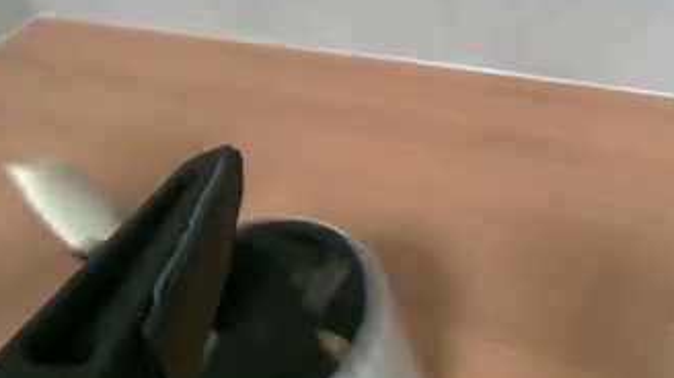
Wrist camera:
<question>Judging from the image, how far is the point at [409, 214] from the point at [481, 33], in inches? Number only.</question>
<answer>9.8</answer>
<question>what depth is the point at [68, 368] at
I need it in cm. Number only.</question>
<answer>8.0</answer>
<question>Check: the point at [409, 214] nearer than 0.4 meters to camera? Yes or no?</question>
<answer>No.</answer>
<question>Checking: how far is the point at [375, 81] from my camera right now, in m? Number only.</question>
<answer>0.868</answer>
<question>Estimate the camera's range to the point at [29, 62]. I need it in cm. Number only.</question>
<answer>117.8</answer>
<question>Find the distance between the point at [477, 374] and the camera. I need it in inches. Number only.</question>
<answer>20.4</answer>
